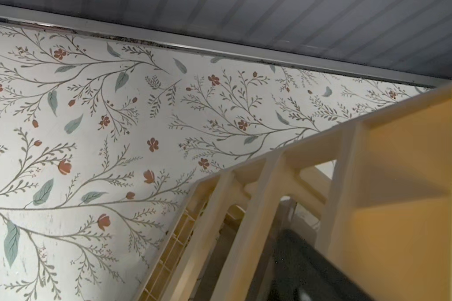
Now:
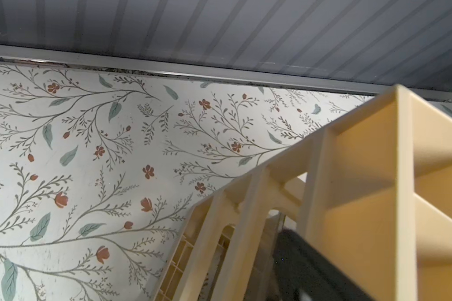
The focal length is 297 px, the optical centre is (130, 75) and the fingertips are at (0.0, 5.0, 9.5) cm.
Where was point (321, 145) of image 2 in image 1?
[352, 140]
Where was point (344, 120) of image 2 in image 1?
[380, 115]
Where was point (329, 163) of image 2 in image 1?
[360, 159]
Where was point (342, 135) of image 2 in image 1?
[376, 130]
